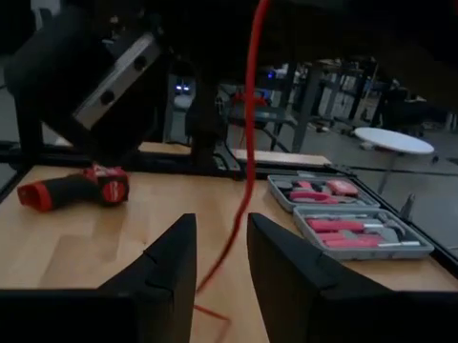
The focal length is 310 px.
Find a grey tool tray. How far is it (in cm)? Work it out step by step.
Pixel: (392, 252)
Endpoints: (302, 231), (422, 236)
Size in pixels = sqrt((422 - 302)^2 + (236 - 231)^2) = 120 px
Actual size: about 20.6 cm
Depth = focal length * actual size / size in pixels = 310 * 20.6 / 120 = 53.2 cm
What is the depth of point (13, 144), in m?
0.671
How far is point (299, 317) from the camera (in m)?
0.066
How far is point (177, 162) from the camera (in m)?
0.698
